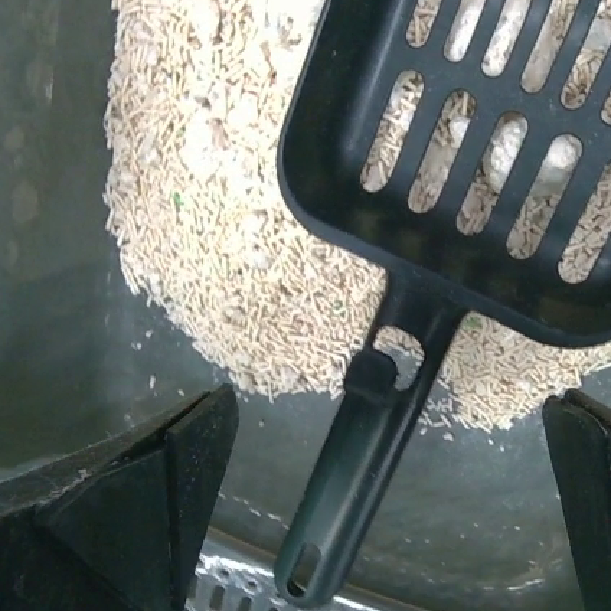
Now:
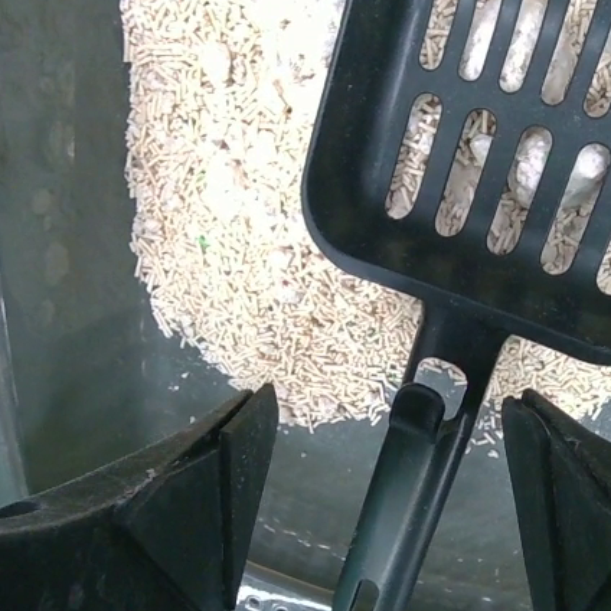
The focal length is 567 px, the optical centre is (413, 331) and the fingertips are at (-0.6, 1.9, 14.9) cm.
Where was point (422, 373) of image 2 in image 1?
[380, 341]
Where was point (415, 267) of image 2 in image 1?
[384, 238]
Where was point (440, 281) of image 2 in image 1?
[406, 254]
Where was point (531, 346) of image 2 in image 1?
[492, 331]
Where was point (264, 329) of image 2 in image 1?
[232, 293]
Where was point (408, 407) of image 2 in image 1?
[362, 371]
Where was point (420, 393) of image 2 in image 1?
[375, 358]
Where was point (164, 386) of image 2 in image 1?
[127, 344]
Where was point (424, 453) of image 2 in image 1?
[375, 420]
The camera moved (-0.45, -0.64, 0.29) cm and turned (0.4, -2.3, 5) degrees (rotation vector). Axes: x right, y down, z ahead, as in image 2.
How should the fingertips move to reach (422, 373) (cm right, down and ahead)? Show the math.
Match in image 1: (380, 341)
Lens distortion: small
Without the rotation = (380, 341) rotated by (-0.4, 2.3, -5) degrees = (404, 347)
Shift in y = 347 - 373 = -26 px
Pixels from centre = 347 - 331 = 16 px
Depth = (focal length * move down - pixels from centre * move ahead) / shift = (567 * (-0.64) - 16 * 0.29) / (-26) = (-362.88 - 4.64) / (-26) = -367.52 / (-26) = 14.1 cm
Right of the camera = (x - centre x) * depth / focal length = (422 - 413) * 14.1 / 567 = 0.2 cm
Down from the camera = (y - centre y) * depth / focal length = (373 - 331) * 14.1 / 567 = 1.0 cm
Offset = (right, down, depth) - fingertips = (0.2, 1.0, 14.1) - (-0.6, 1.9, 14.9) = (0.8, -0.9, -0.8) cm
Is that point where the fingertips would close? maybe
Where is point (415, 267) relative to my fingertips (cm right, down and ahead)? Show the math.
Match in image 1: (384, 238)
Lens distortion: small
Without the rotation = (384, 238) rotated by (-0.4, 2.3, -5) degrees = (399, 244)
Shift in y = 244 - 267 = -23 px
Pixels from centre = 244 - 331 = -87 px
Depth = (focal length * move down - pixels from centre * move ahead) / shift = (567 * (-0.64) - (-87) * 0.29) / (-23) = (-362.88 - (-25.23)) / (-23) = -337.65 / (-23) = 14.7 cm
Right of the camera = (x - centre x) * depth / focal length = (415 - 413) * 14.7 / 567 = 0.1 cm
Down from the camera = (y - centre y) * depth / focal length = (267 - 331) * 14.7 / 567 = -1.7 cm
Offset = (right, down, depth) - fingertips = (0.1, -1.7, 14.7) - (-0.6, 1.9, 14.9) = (0.7, -3.6, -0.2) cm
Is that point where the fingertips would close? no
